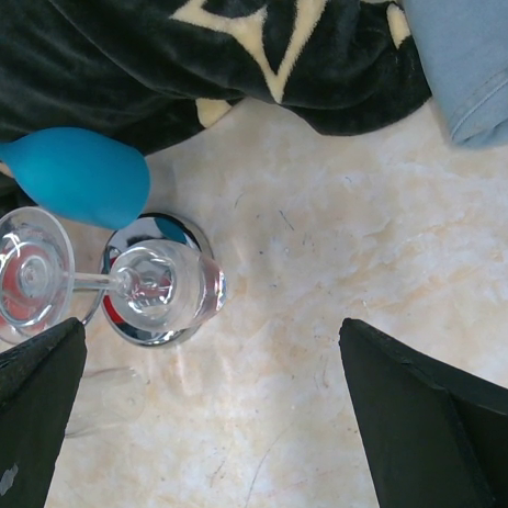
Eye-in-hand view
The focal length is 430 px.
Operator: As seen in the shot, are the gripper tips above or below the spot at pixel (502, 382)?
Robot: above
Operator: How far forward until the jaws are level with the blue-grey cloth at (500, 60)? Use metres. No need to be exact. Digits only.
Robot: 0.21
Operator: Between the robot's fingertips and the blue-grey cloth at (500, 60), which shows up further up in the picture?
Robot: the blue-grey cloth at (500, 60)
